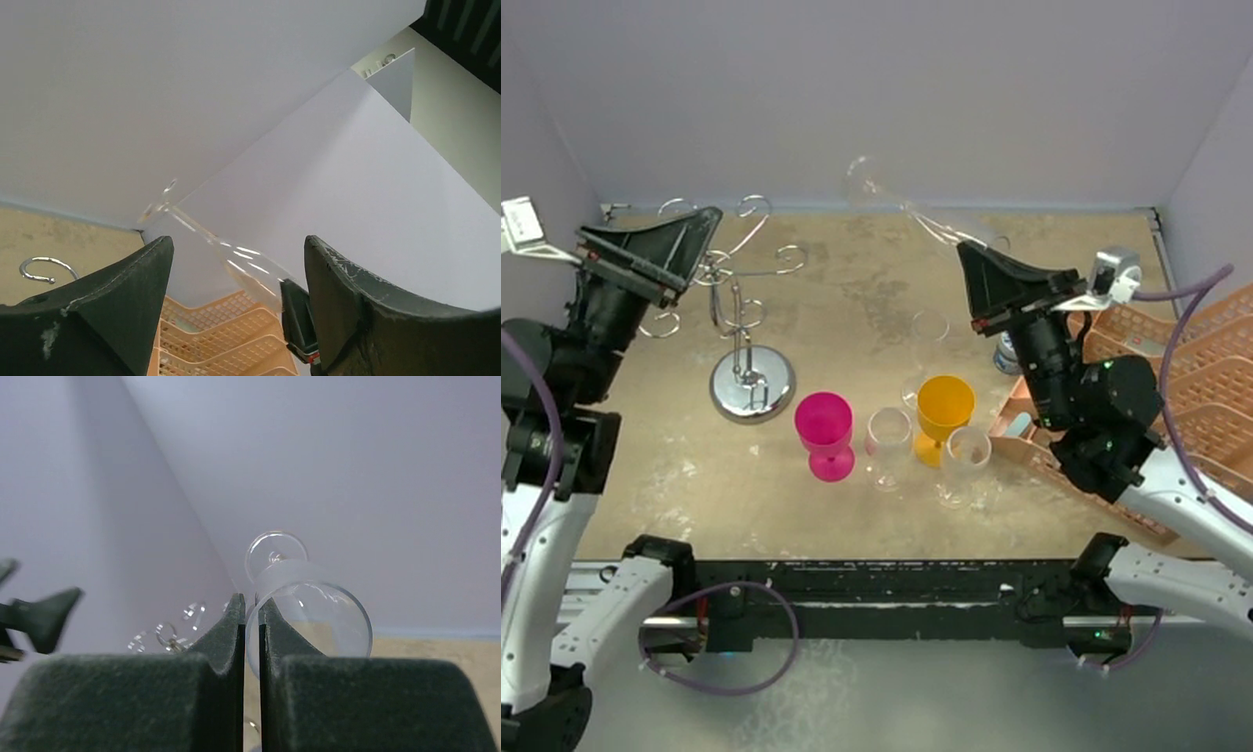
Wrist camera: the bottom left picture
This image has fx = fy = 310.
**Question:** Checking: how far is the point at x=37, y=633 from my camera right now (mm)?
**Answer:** Approximately 323 mm.

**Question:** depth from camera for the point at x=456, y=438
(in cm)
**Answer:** Approximately 48.9 cm.

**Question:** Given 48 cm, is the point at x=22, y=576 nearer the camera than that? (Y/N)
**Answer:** N.

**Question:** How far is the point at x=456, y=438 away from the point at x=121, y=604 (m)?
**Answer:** Approximately 0.781 m.

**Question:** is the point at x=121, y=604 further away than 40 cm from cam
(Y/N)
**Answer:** Y.

